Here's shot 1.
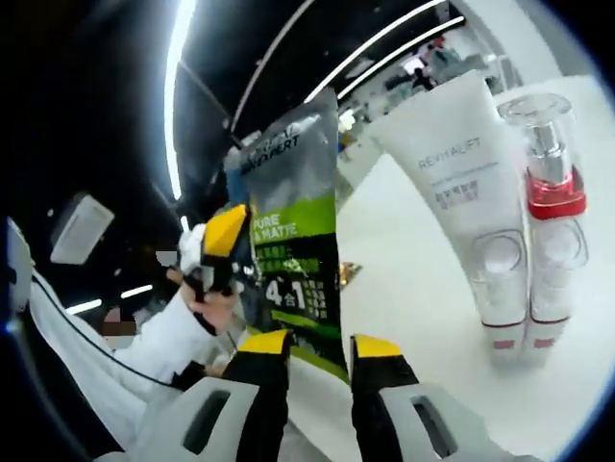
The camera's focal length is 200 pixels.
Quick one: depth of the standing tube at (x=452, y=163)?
About 6.9cm.
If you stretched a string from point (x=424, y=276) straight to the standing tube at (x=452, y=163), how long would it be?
About 19.8cm.
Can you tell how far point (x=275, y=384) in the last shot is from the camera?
About 6.1cm.
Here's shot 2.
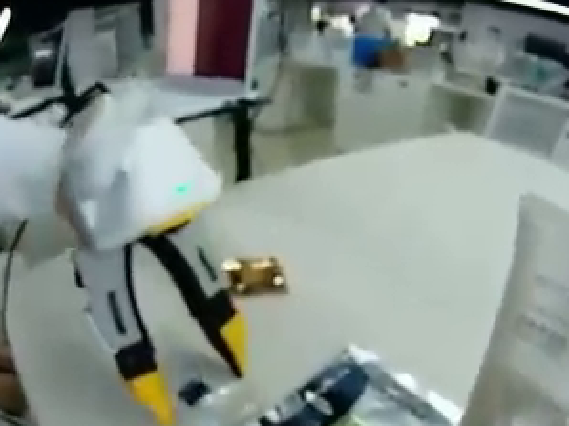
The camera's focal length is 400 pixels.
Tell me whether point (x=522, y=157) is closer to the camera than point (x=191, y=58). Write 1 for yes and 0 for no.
0
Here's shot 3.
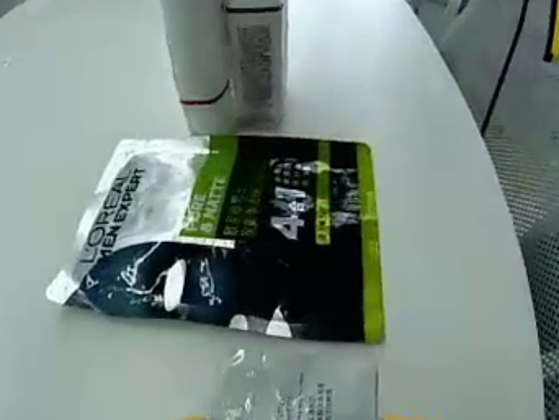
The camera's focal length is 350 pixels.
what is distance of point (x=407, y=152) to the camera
About 20.8cm.
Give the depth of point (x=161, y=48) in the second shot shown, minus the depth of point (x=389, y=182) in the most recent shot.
68.9cm.
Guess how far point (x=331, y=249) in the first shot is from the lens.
About 9.8cm.
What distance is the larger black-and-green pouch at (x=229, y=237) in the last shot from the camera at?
About 16.4cm.
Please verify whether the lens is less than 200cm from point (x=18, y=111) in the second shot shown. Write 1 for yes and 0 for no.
1
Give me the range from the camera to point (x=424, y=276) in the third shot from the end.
About 23.3cm.
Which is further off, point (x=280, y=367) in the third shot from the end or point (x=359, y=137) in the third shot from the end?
Point (x=359, y=137) in the third shot from the end.
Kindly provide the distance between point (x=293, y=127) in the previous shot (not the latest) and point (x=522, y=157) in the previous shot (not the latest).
About 315.7cm.
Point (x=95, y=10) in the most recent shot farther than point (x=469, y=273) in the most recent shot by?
About 30.7cm.
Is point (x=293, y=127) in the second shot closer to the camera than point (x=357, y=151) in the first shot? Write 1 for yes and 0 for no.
0
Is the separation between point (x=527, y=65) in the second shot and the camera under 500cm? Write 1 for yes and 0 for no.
1
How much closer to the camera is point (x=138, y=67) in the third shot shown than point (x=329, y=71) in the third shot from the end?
301.8cm.
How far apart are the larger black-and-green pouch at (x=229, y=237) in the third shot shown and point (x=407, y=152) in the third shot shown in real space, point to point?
About 12.5cm.
